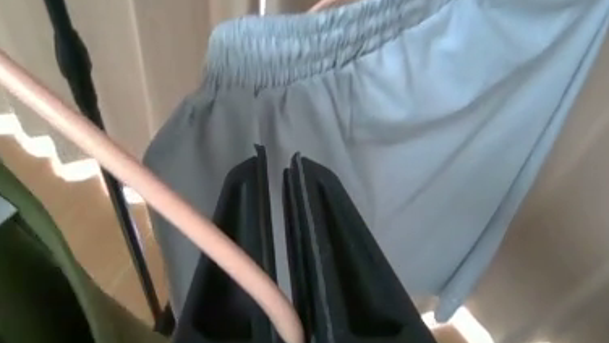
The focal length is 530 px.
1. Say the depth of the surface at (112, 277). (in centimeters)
135.9 cm
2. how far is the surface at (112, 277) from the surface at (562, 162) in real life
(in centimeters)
108.6 cm
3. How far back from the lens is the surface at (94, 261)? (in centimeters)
141.3 cm
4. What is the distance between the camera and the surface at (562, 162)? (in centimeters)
81.1 cm
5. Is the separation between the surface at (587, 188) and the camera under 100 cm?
yep
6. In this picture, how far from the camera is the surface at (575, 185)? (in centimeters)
83.4 cm
